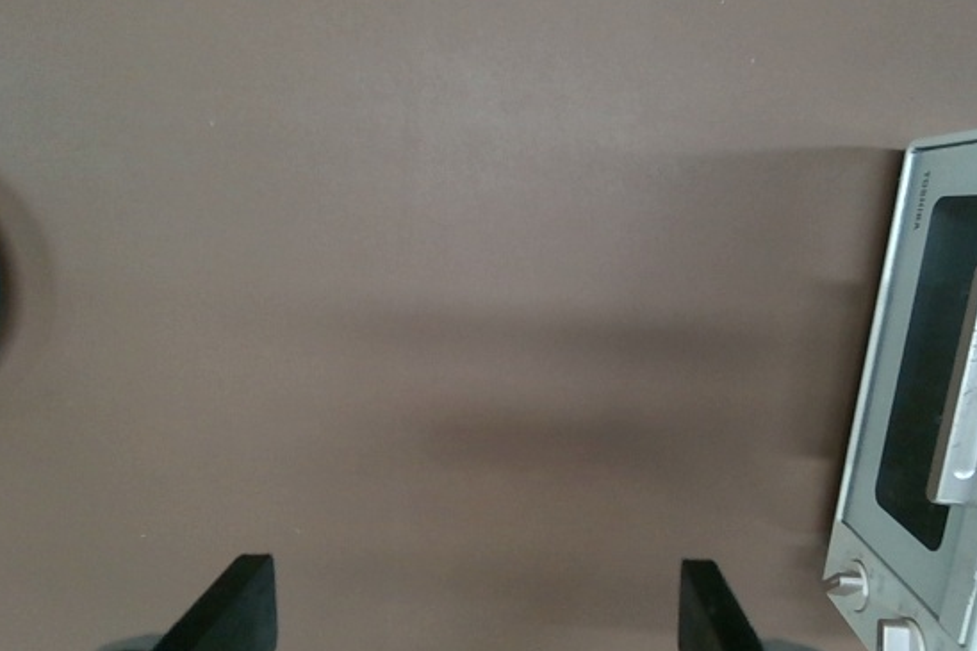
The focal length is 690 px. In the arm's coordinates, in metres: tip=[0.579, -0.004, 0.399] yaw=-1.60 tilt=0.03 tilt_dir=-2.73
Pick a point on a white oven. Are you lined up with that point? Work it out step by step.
White oven: pixel (963, 535)
Spot straight below the gripper: (519, 314)
Error right in the picture ≈ 0.260 m
Error up in the picture ≈ -0.110 m
Picture right, in the arm's axes = (cos(yaw), sin(yaw)) = (cos(-1.60), sin(-1.60)) = (-0.029, -1.000)
Picture up, in the arm's axes = (-sin(yaw), cos(yaw)) = (1.000, -0.029)
Move = error right × picture right + error up × picture up = 0.260 × (-0.029, -1.000) + (-0.110) × (1.000, -0.029) = (-0.118, -0.257) m
New position = tip + move = (0.579, -0.004) + (-0.118, -0.257) = (0.461, -0.261) m
Length of the move = √((-0.118)² + (-0.257)²) = 0.283 m
Lined up (within 0.02 m)? 0.283 ≥ 0.02, so no
